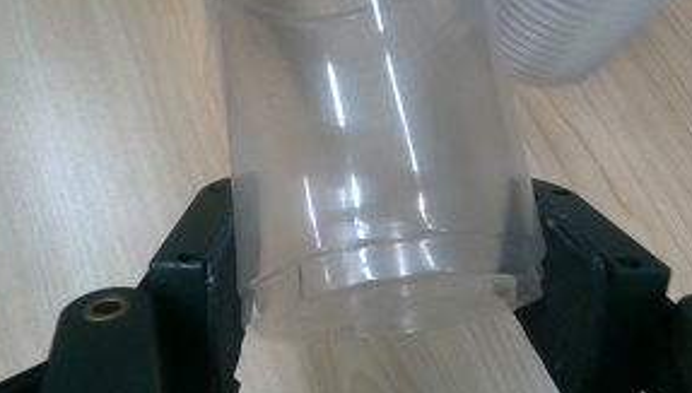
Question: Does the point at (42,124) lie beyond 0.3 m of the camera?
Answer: No

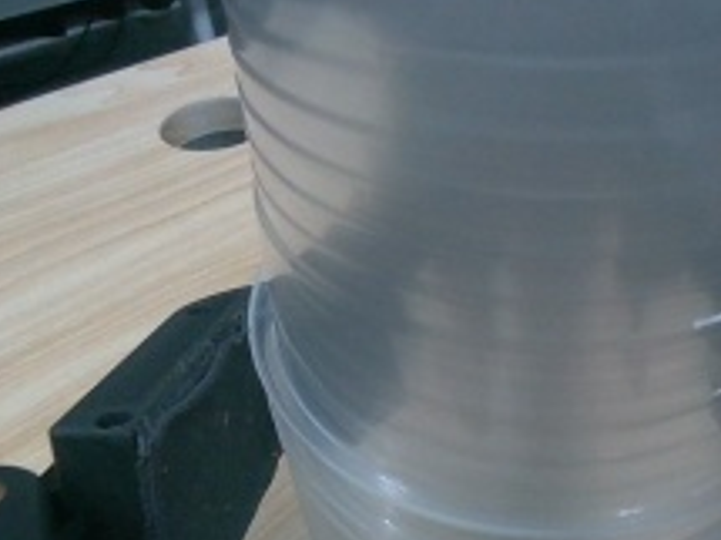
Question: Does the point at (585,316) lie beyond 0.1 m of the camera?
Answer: No

